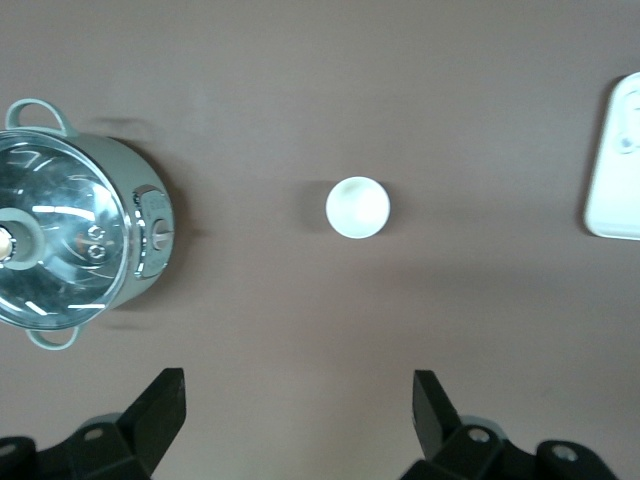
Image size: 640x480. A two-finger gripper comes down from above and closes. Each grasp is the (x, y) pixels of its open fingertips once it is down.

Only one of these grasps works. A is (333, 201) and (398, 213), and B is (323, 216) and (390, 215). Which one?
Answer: B

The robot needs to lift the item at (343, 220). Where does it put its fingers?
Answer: [[326, 219], [387, 190]]

